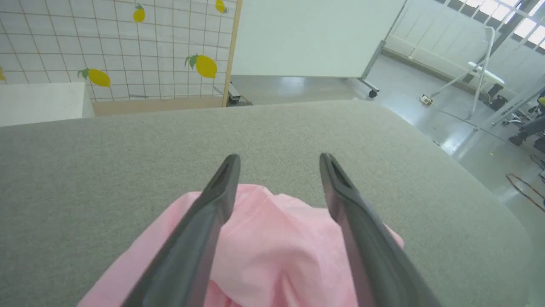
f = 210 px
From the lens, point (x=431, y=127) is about 151.7 centimeters away.
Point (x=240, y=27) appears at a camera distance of 90.4 centimeters.
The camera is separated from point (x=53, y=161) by 20.1 centimeters.
